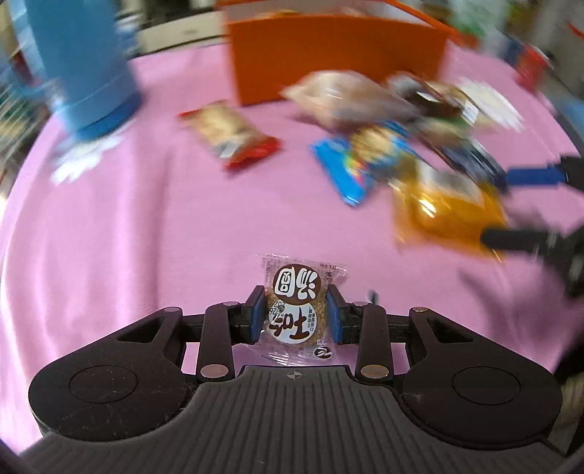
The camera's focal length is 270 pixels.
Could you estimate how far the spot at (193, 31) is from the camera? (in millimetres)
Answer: Somewhere near 1090 millimetres.
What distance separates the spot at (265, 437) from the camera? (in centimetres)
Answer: About 4.1 centimetres from the camera.
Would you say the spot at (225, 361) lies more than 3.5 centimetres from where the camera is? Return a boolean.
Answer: True
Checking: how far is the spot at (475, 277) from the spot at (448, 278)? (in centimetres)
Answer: Close to 2.7 centimetres.
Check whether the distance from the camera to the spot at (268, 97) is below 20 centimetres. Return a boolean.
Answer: False
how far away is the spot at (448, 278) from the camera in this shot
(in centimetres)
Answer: 17.8 centimetres from the camera.
